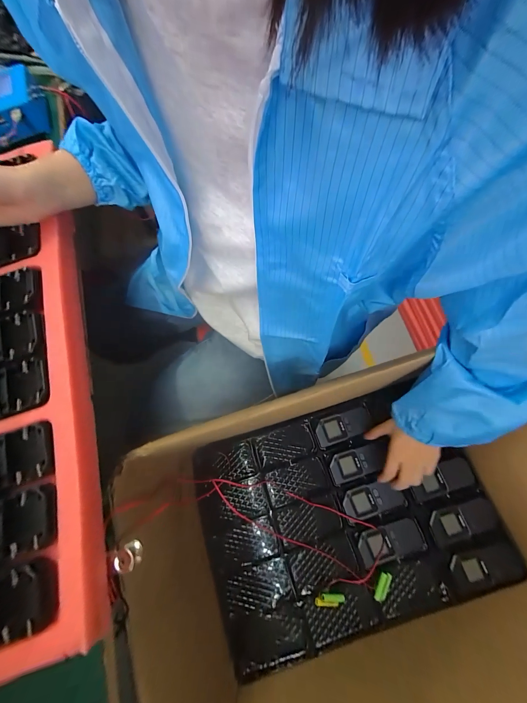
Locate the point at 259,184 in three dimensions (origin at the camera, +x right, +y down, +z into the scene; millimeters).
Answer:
(-3, -111, 174)

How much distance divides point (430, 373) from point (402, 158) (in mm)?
300

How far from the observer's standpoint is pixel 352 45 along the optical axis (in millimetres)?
107

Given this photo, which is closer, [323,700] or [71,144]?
[71,144]

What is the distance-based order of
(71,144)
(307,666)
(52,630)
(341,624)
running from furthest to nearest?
1. (341,624)
2. (307,666)
3. (71,144)
4. (52,630)

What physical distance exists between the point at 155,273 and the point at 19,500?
0.412m

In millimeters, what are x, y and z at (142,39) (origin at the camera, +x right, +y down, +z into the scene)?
(-72, -185, 155)

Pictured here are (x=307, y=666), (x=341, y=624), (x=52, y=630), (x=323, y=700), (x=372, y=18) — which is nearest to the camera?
(x=372, y=18)

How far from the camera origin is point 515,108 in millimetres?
102

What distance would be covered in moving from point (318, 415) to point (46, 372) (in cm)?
46.4

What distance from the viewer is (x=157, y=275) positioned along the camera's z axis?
0.528 meters

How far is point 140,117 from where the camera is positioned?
0.174 metres

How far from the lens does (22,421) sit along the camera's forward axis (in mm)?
263

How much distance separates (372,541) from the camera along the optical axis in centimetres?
48.4

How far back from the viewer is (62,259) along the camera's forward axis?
0.320m

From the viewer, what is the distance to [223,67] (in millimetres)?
141

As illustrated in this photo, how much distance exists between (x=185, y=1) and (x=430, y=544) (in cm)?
70.3

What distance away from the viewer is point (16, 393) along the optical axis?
27.4 centimetres

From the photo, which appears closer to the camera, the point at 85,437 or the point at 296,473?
the point at 85,437

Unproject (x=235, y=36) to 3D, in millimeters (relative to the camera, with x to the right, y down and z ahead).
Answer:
(-14, -151, 125)

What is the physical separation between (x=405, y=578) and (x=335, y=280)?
22.59 inches

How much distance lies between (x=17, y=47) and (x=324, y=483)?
0.964 m

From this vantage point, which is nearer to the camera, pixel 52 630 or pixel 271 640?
pixel 52 630
